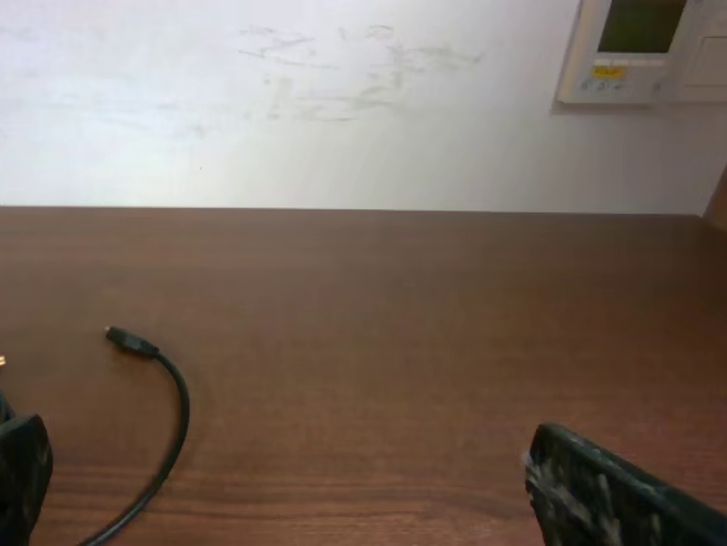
axial distance tip to the small plug at (126, 340): 9.4 inches.
the small plug at (126, 340) left or right of hand: Left.
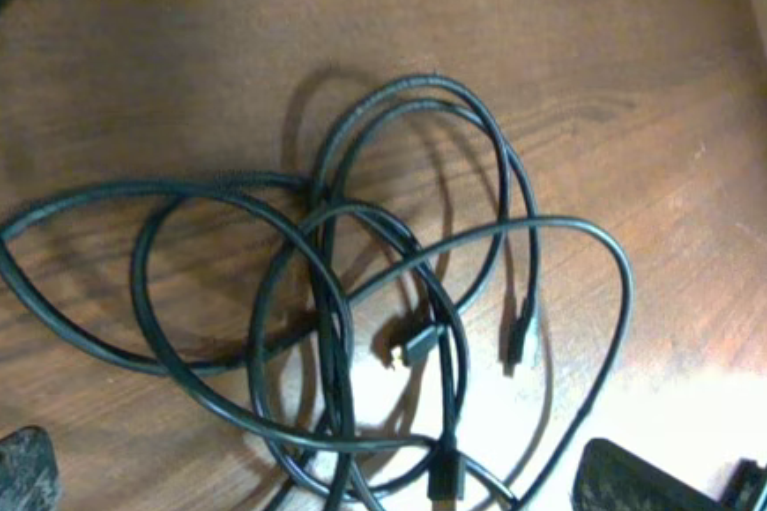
axial distance tip to the small plug at (450, 471): 4.4 inches.
the small plug at (450, 471) left or right of hand: Right.
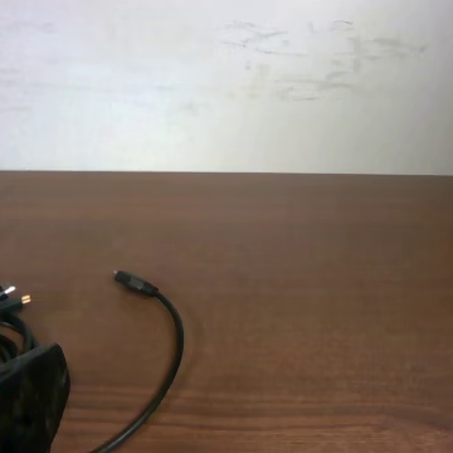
axial distance tip to the small plug at (131, 281): 9.6 inches.
the small plug at (131, 281) left or right of hand: Left.
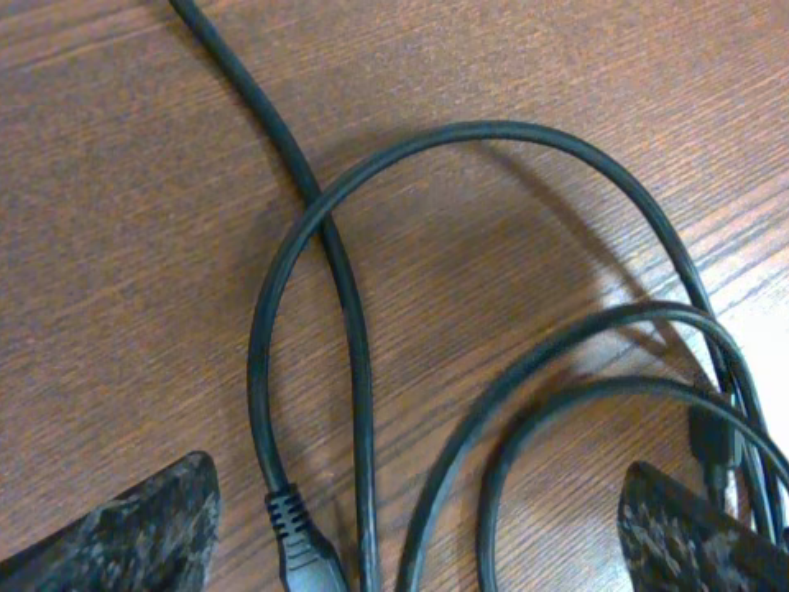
axial distance tip to the plug at (309, 564): 1.1 inches.
the plug at (309, 564) left or right of hand: Left.
